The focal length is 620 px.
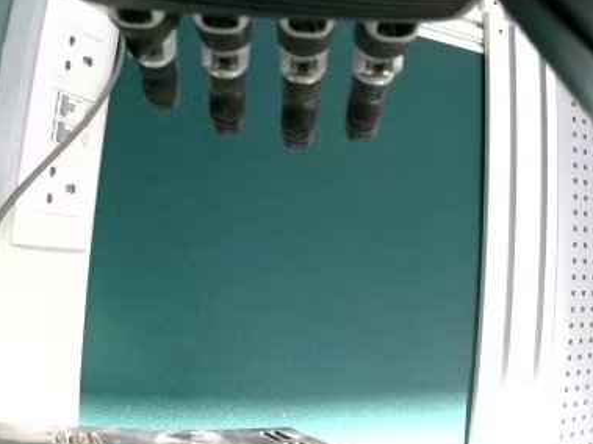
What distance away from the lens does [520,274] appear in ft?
2.33

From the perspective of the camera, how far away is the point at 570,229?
0.76 metres

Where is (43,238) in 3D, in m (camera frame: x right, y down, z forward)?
(-0.195, 0.016, 0.453)

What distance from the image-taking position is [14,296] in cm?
43.1

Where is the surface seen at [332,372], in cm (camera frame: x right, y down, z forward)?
(3.6, 14.9, 59.8)

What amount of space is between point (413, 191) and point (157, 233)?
0.28 meters

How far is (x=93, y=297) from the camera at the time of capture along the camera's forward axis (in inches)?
19.70

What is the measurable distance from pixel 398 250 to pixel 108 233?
0.29 m

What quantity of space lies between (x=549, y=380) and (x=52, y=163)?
2.055ft

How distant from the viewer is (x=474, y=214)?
0.69 meters

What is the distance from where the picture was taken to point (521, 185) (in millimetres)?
714

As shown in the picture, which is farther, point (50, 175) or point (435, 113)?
point (435, 113)

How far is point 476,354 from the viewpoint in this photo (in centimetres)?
68.0

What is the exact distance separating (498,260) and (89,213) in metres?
0.45

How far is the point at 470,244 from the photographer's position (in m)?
0.68

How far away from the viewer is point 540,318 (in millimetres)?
720

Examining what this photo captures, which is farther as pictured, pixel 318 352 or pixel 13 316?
pixel 318 352

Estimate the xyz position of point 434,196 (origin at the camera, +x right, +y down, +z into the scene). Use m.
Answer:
(0.150, -0.027, 0.664)

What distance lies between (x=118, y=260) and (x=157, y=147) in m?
0.10

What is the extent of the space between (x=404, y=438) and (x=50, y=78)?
0.50m

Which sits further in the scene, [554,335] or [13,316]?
[554,335]
